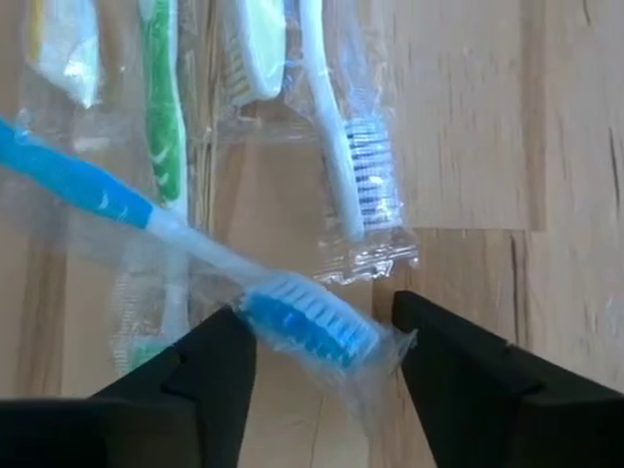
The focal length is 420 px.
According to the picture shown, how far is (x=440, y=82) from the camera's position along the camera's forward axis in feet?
0.354

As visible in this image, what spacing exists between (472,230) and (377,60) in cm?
5.0

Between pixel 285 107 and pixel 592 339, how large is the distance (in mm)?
93

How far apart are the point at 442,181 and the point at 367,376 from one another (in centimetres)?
5.2

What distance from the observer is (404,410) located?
10.3 centimetres

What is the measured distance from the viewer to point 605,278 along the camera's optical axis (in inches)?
3.92

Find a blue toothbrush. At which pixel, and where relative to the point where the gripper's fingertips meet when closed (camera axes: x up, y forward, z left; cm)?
(64, 169), offset (3.6, 0.1, 7.3)

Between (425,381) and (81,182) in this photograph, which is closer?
(425,381)

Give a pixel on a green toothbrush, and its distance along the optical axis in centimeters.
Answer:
[161,124], 11.3 centimeters

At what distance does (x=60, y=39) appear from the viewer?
11.6 centimetres

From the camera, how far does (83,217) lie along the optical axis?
0.365ft

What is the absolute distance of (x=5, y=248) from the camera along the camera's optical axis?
0.110 metres

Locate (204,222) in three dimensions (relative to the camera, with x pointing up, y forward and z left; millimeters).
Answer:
(3, 111, 29)

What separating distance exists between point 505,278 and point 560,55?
57 mm

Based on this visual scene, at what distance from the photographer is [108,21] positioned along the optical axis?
0.117 metres

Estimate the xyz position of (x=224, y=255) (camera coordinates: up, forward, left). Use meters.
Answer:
(-0.006, 0.108, 0.023)

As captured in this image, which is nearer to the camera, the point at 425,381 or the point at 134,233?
the point at 425,381

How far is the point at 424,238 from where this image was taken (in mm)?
106

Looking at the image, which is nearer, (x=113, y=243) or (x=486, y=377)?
(x=486, y=377)
